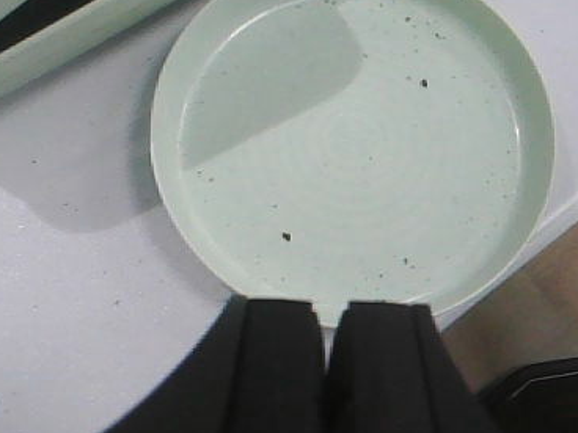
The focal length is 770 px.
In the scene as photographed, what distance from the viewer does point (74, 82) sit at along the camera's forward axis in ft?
1.229

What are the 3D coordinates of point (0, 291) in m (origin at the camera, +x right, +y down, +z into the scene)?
(-0.125, 0.032, 0.346)

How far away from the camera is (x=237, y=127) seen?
1.189 ft

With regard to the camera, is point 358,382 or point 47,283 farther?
point 47,283

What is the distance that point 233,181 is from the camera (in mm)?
355

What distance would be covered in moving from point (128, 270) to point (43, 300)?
0.037 m

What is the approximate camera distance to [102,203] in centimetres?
35.8

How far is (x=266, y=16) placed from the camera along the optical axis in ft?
1.239

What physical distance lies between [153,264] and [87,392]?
6.0 centimetres

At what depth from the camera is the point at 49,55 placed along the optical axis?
1.084 ft

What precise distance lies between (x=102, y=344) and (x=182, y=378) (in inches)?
10.22

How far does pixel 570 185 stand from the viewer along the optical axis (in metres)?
0.361

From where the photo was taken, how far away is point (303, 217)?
0.351 meters

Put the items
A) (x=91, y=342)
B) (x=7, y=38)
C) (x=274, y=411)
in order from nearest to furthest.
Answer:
(x=274, y=411), (x=7, y=38), (x=91, y=342)

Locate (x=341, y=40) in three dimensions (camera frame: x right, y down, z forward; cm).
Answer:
(2.6, -8.7, 37.6)

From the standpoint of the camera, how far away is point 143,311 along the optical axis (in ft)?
1.127

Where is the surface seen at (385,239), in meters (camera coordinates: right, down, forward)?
(0.044, 0.010, 0.348)

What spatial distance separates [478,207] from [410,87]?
0.068 m

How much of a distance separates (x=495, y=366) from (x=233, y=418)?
1.100 m

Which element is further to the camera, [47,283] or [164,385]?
[47,283]

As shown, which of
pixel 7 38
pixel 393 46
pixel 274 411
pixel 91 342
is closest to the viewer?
pixel 274 411

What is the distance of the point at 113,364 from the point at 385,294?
12.1 centimetres

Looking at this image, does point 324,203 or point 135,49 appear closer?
point 324,203
